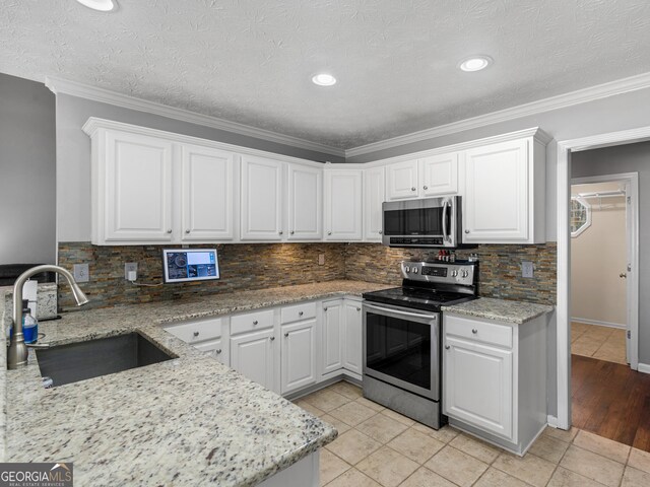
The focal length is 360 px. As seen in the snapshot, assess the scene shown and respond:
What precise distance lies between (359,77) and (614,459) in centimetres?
299

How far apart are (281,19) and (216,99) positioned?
1190 mm

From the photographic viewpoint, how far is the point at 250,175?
309 centimetres

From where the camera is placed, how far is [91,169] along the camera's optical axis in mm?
2494

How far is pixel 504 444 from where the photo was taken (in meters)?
2.42

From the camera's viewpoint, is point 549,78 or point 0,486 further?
point 549,78

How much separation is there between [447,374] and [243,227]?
2003 millimetres

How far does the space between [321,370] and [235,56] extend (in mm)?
2623

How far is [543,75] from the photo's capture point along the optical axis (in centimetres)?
233

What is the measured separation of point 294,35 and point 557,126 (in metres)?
2.13

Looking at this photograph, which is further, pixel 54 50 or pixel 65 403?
pixel 54 50

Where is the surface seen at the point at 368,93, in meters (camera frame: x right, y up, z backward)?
(0.32, 1.11, -2.64)

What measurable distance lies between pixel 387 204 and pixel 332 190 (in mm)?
628

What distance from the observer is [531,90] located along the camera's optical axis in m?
2.57

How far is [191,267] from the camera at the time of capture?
277 cm

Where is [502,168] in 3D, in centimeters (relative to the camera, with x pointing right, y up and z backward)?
(135, 57, -270)

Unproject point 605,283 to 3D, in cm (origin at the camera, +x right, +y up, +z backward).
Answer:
(427, -61, -541)

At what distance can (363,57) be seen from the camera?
2.10 meters

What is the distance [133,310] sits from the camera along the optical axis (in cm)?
252

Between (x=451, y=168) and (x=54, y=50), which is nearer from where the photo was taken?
(x=54, y=50)

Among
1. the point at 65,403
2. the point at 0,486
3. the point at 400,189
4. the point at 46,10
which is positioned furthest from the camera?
the point at 400,189

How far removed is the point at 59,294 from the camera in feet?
7.97

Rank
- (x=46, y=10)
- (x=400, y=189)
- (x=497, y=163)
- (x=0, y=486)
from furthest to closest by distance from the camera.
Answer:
(x=400, y=189), (x=497, y=163), (x=46, y=10), (x=0, y=486)
